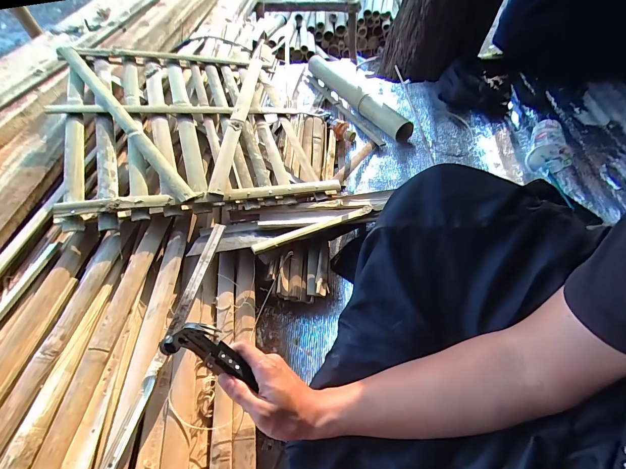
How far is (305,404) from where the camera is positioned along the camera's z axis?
34.1cm

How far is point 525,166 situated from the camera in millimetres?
757

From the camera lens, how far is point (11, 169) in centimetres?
53.0

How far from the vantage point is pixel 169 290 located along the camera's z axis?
48.2 centimetres

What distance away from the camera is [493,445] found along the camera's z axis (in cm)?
30.5

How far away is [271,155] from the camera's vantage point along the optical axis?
2.221 feet

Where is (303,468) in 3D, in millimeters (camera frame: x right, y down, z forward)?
(-12, 275, 352)

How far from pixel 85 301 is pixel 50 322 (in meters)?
0.047

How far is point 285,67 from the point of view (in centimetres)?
119.4

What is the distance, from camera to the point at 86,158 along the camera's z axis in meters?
0.559

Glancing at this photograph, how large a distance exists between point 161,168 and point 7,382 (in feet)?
1.205

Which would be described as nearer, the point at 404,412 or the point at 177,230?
the point at 404,412

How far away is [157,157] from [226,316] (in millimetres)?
323

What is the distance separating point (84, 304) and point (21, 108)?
572mm

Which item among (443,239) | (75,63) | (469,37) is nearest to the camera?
(443,239)

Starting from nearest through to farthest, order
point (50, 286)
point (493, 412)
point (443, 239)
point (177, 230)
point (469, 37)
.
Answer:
point (493, 412), point (443, 239), point (50, 286), point (177, 230), point (469, 37)

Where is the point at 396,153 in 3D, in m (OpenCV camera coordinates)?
(0.224, -0.219, 0.804)

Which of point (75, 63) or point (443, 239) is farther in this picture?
point (75, 63)

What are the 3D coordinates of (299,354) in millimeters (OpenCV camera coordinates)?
(-24, 212, 531)

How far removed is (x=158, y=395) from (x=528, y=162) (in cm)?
91.9

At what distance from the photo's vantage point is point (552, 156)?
712 millimetres

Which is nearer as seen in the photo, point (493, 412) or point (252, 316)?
point (493, 412)

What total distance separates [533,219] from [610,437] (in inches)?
8.96
